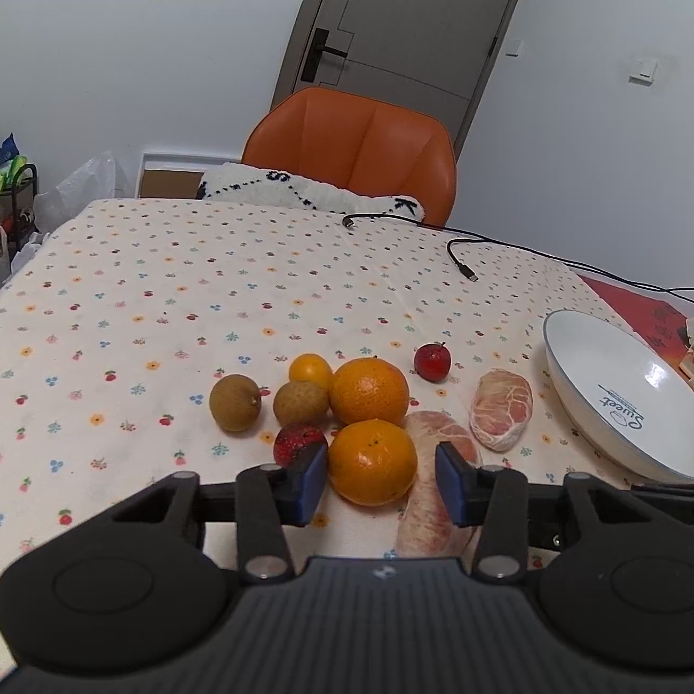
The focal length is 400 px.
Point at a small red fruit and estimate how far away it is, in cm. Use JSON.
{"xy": [433, 360], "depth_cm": 26.0}
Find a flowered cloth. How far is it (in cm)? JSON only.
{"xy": [92, 367], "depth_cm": 18.0}
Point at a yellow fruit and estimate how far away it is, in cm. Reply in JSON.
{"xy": [308, 367], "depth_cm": 21.2}
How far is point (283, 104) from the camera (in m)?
0.755
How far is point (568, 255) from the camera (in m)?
1.177
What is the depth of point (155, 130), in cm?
119.6
